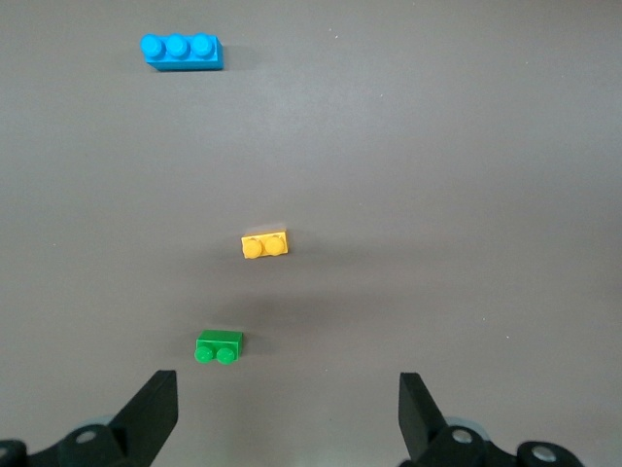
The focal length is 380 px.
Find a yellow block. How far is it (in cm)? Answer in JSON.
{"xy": [270, 243], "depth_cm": 52.9}
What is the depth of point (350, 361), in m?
0.612
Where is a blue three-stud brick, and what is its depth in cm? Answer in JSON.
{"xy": [176, 53], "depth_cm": 47.6}
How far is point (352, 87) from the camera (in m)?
0.537
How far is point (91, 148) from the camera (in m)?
0.539
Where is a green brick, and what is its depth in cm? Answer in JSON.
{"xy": [221, 345], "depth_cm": 56.0}
